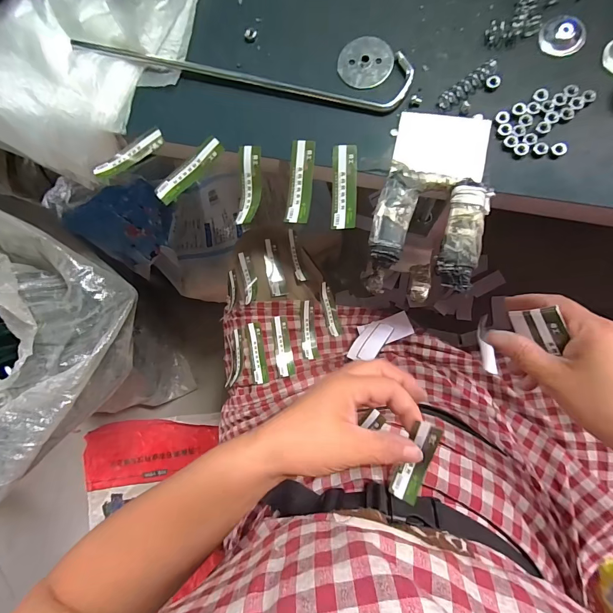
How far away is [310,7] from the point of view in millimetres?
299

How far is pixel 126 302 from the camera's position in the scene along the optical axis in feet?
1.551

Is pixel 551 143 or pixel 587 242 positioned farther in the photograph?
pixel 587 242

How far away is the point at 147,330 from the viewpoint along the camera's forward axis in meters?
0.769

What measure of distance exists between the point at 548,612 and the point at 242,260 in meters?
0.393

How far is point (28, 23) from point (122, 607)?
0.511 meters

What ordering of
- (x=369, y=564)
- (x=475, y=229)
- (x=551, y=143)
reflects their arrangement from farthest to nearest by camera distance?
(x=551, y=143), (x=475, y=229), (x=369, y=564)

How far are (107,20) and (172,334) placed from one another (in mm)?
670

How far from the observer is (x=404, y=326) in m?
0.476

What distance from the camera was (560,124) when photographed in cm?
26.1

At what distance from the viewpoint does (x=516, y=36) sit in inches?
10.70

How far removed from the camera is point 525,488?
28.8cm

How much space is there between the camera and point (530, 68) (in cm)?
27.0

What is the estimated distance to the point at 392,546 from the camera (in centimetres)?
17.8

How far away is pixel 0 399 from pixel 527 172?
653 mm

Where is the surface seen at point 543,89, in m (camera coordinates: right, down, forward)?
(0.189, -0.172, 0.263)

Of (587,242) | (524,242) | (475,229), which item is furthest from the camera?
(524,242)

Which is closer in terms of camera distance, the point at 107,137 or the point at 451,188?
the point at 451,188

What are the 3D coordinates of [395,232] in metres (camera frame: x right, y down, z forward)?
(0.066, -0.055, 0.245)

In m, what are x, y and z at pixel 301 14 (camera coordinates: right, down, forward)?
(-0.004, -0.265, 0.300)

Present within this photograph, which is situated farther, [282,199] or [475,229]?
[282,199]

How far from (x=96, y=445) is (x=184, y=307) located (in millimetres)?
424

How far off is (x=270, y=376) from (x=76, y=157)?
1.028 feet
